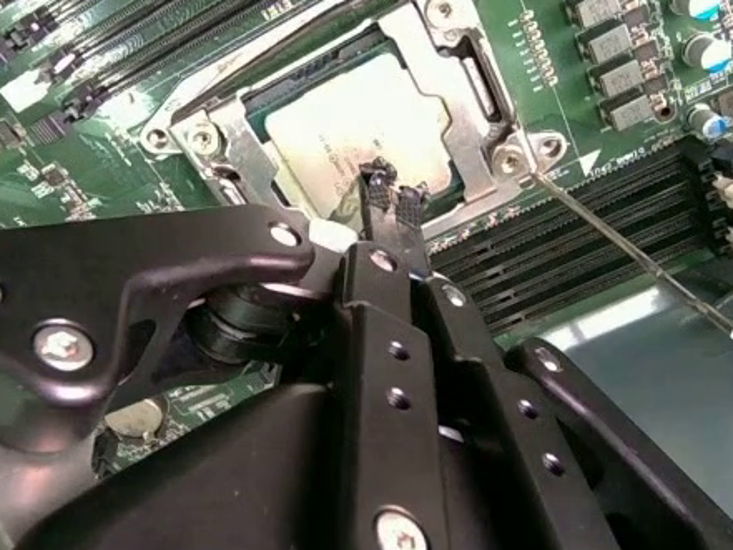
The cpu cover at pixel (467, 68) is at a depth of 167 mm.
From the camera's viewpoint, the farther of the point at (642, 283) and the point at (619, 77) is the point at (642, 283).
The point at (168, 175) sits 182 mm from the camera.
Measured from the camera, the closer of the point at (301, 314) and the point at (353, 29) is the point at (301, 314).
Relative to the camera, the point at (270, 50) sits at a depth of 163 mm.
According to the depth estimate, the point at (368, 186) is 153 mm from the camera.
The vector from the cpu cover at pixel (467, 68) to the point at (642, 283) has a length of 98 mm.
